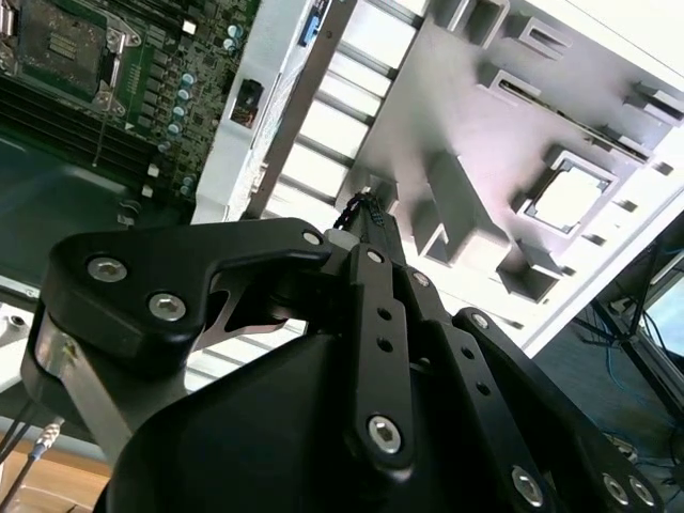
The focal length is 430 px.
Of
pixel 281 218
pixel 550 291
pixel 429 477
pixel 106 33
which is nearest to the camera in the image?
pixel 429 477

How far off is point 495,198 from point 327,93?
0.171 m

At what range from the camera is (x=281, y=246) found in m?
0.106

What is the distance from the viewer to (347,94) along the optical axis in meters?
0.337

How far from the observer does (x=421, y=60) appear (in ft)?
1.041

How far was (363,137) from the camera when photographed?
354 mm

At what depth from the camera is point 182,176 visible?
35.6 cm

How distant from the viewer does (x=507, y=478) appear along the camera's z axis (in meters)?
0.066

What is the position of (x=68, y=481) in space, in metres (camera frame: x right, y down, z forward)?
(-0.555, 0.466, 0.854)

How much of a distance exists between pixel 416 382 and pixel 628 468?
0.047 meters

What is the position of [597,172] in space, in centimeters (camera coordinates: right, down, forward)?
(21.1, -6.6, 34.4)

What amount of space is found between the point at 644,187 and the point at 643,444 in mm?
2039

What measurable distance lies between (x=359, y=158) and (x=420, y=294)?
0.257m

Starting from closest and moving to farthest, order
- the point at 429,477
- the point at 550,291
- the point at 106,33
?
the point at 429,477
the point at 106,33
the point at 550,291

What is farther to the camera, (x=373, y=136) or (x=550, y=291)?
(x=550, y=291)

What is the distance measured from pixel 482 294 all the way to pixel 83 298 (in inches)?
16.34

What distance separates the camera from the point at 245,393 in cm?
6.9

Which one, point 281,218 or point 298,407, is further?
point 281,218

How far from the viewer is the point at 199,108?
1.073 ft

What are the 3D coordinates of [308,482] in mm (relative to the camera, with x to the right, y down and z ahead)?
(-5, 33, 61)

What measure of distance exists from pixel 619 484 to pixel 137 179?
1.223ft

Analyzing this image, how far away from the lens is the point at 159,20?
0.970 ft

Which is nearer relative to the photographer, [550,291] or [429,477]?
[429,477]
